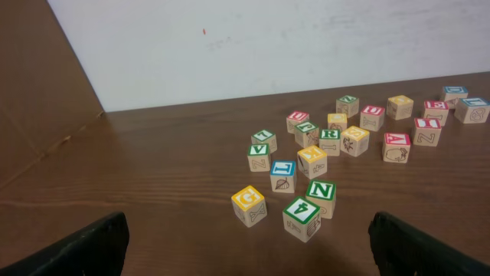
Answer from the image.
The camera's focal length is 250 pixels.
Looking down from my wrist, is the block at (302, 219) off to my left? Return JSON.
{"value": false}
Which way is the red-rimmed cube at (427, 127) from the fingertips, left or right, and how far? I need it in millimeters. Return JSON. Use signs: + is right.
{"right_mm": 255}
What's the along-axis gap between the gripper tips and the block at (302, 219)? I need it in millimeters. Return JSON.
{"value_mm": 122}
